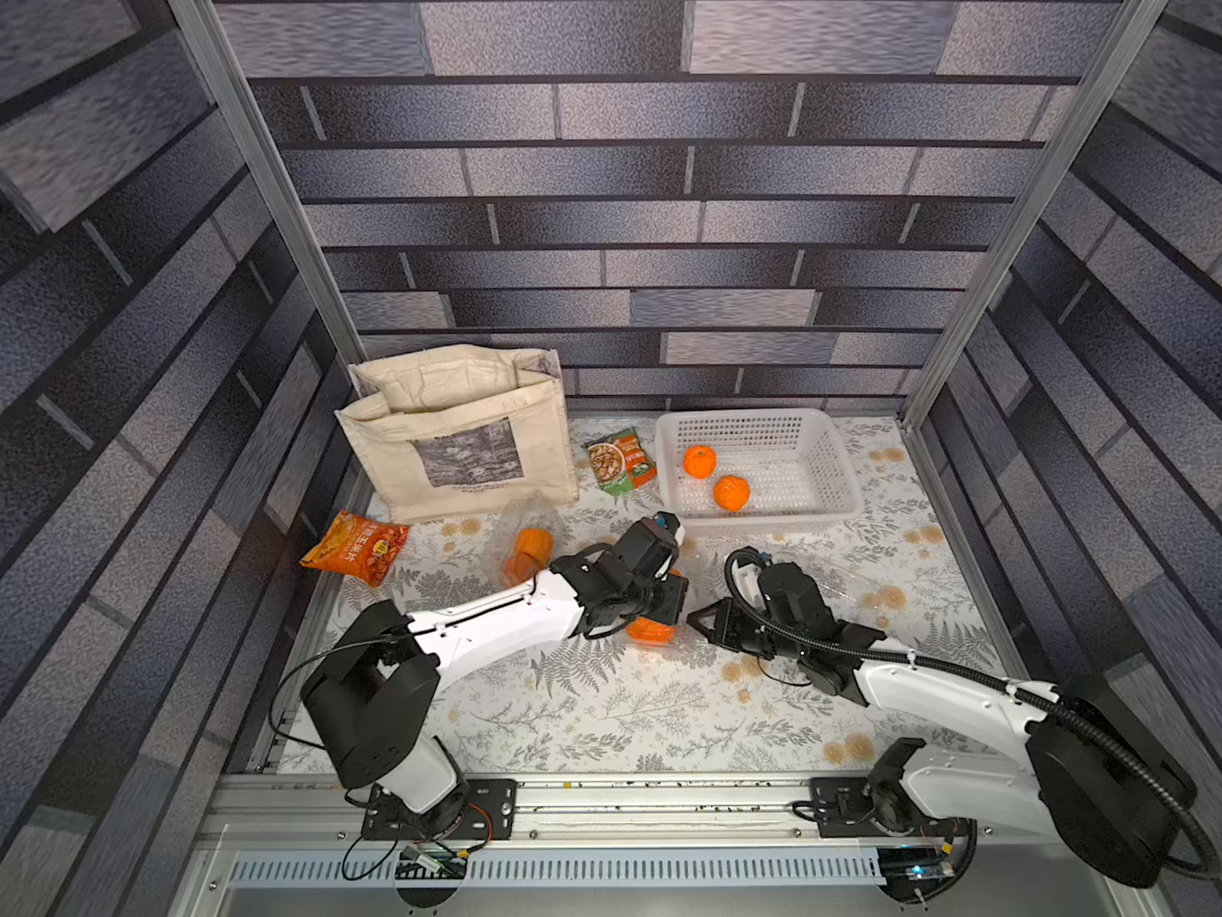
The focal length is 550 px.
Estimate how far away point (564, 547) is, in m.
1.026
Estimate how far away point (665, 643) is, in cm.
80.9
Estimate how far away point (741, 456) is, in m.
1.144
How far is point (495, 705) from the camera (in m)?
0.850
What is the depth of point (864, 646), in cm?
62.2
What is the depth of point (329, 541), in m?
0.983
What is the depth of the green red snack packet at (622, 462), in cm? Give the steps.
Actual size ≈ 12.7 cm
Edge pixels: (609, 436), (635, 489)
Size in the image = √((635 - 609)² + (489 - 436)²) = 59 px
Distance = focal length × actual size / size in the image = 550 × 12.7 / 59 = 118.4 cm
